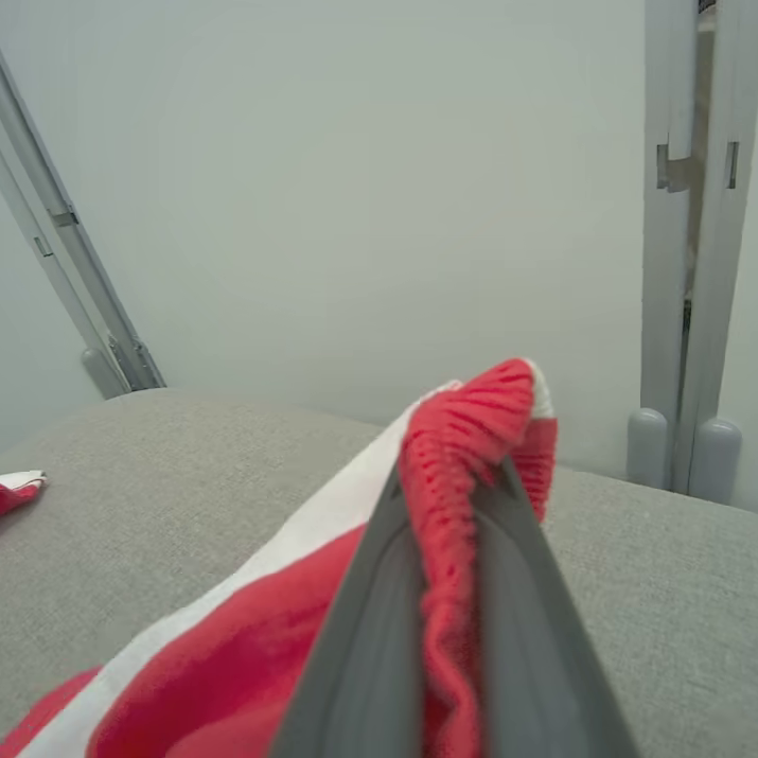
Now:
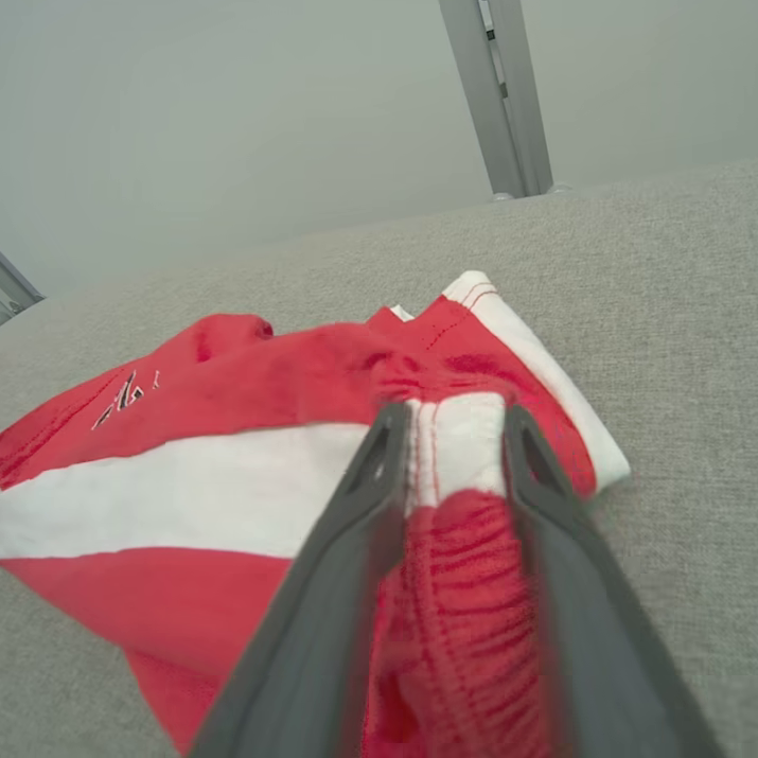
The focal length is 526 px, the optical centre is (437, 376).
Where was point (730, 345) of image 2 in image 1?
out of view
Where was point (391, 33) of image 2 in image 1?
[581, 227]
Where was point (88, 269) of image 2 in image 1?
[189, 334]
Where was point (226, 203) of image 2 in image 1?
[345, 324]
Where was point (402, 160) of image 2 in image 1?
[548, 347]
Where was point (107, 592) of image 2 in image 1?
out of view
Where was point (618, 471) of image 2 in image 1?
out of view
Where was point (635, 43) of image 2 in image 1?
out of view
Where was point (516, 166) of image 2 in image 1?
[680, 395]
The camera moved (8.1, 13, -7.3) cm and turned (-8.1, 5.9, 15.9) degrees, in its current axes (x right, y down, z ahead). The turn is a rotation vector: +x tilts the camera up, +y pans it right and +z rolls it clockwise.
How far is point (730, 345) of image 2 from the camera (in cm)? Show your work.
In image 1: out of view, so can't triangulate
Depth by eye ≈ 18.5 cm
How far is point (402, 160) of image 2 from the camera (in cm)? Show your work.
In image 1: (548, 347)
Lens distortion: small
With the camera's turn undone = (548, 347) rotated by (8.1, -5.9, -15.9) degrees = (472, 251)
Parallax in y = 251 - 160 = 91 px
Pixels from centre = 251 - 376 = -125 px
Depth = (focal length * move down - pixels from centre * move ahead) / parallax = (526 * 13 - (-125) * (-7.3)) / 91 = (6838 - 912.5) / 91 = 5925.5 / 91 = 65.1 cm
